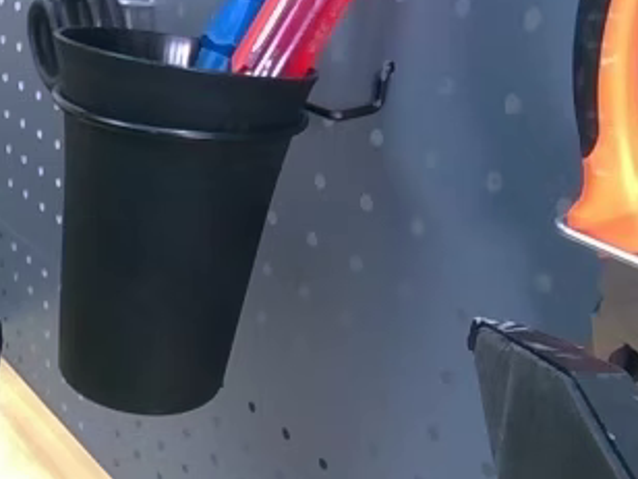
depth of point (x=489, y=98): 26 cm
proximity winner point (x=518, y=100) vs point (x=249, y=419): Point (x=518, y=100)
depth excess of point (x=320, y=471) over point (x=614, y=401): 25 cm
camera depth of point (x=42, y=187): 50 cm
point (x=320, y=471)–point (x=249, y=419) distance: 5 cm
